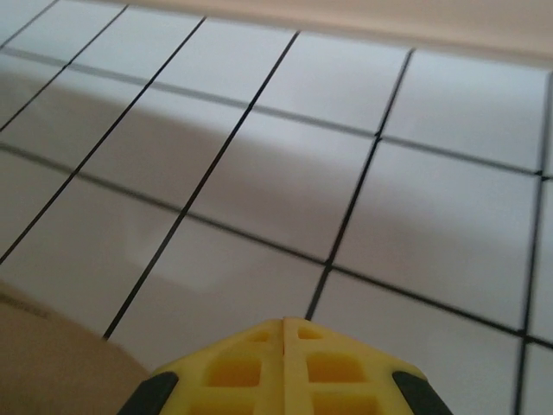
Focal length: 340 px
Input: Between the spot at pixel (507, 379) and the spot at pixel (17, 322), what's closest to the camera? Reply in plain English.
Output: the spot at pixel (507, 379)
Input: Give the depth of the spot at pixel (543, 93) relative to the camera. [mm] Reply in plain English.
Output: It's 236 millimeters away.
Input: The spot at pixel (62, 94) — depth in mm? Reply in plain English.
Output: The camera is 303 millimeters from the spot at pixel (62, 94).
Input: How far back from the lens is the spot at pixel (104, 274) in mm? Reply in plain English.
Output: Its depth is about 209 millimeters.
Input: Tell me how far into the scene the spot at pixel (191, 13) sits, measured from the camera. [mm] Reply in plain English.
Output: 344 millimeters, roughly.
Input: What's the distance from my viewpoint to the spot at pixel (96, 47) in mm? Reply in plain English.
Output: It's 334 millimeters away.
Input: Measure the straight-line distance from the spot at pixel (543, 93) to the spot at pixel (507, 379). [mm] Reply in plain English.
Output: Looks like 195 millimeters.
